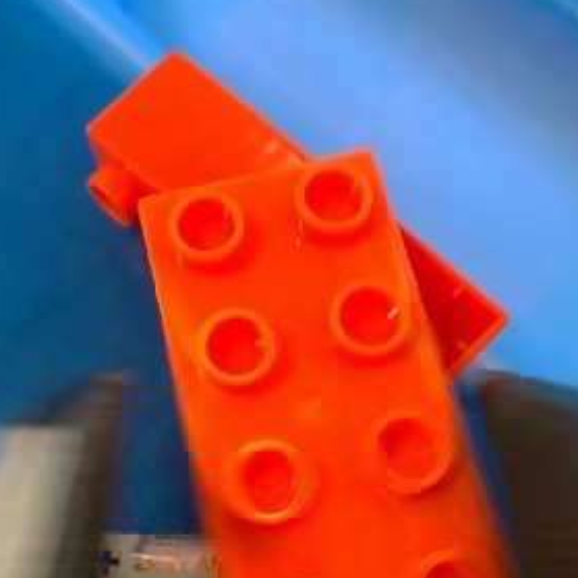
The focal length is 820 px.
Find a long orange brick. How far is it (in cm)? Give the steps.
Location: (322, 427)
Edges: (191, 457), (452, 401)
Apparent span = √((452 − 191)² + (457 − 401)²) = 267 px
Real span ≈ 3.0 cm
Distance = focal length × real span / apparent span = 820 × 3.0 / 267 = 9.2 cm
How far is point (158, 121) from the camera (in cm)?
11.6
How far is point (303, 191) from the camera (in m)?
0.100
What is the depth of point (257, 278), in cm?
10.0
